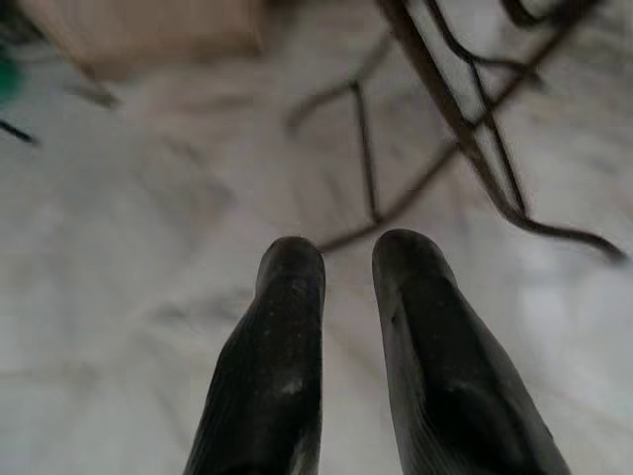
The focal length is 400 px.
Which is closer to the camera if you compare the spot at pixel (63,275) and the spot at pixel (416,239)?
(A) the spot at pixel (63,275)
(B) the spot at pixel (416,239)
B
So how much further back is the spot at pixel (147,215) than the spot at pixel (166,360), then?
(A) 150 millimeters
(B) 74 millimeters
A
The spot at pixel (439,264) vs the spot at pixel (446,231): is the first one farther from the camera?
(A) No
(B) Yes
A
What's the range from the camera to the spot at pixel (4,291)?
(A) 927 millimeters
(B) 1853 millimeters
A
